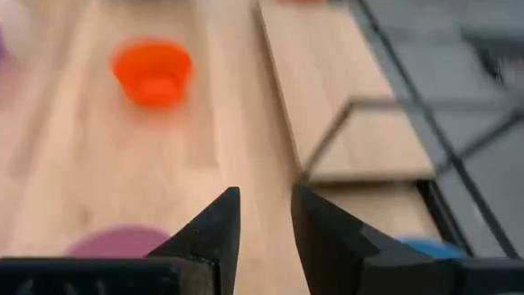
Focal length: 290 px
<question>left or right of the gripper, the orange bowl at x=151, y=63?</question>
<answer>left</answer>
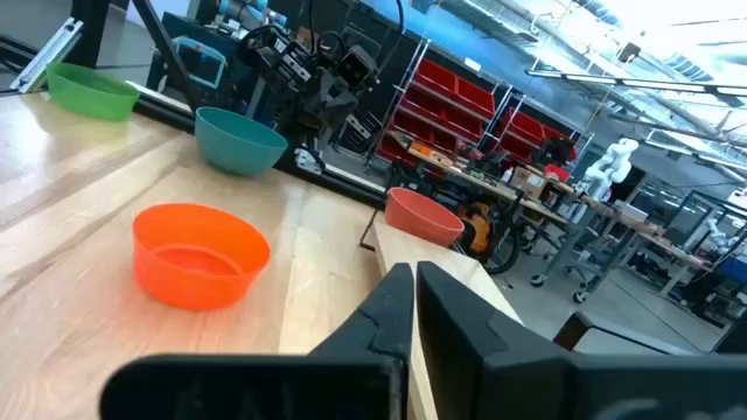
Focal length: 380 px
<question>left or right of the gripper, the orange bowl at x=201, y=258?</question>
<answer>left</answer>
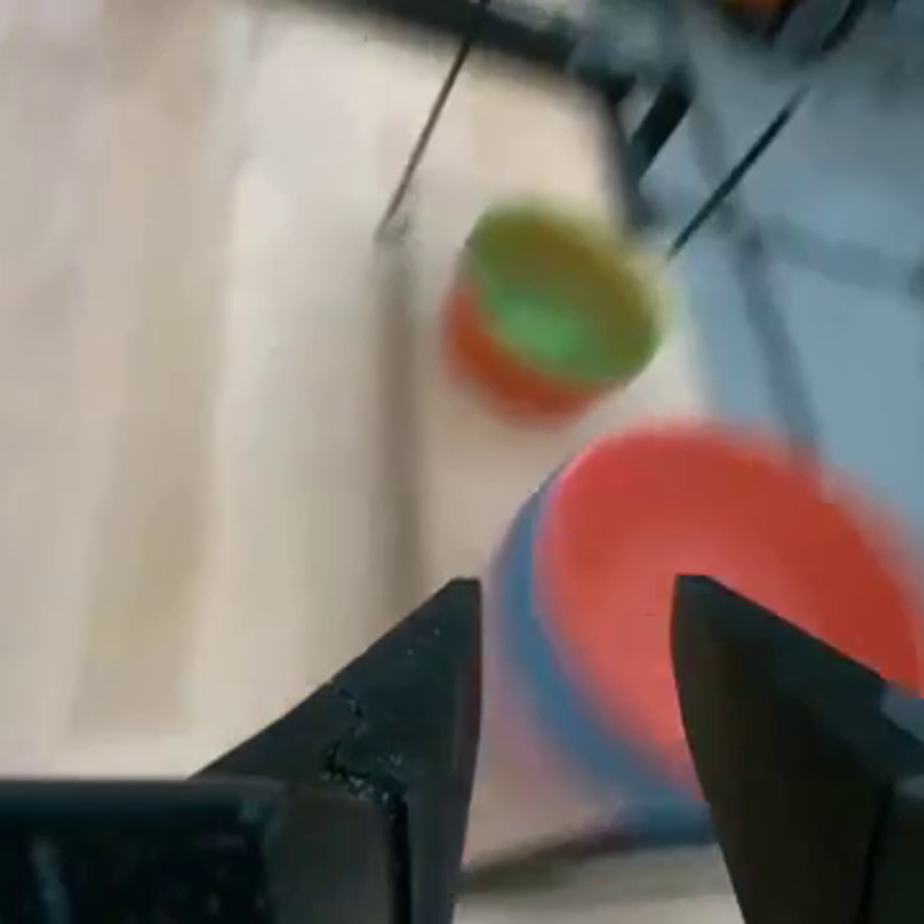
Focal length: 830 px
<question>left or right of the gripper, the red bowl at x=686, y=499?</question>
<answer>right</answer>
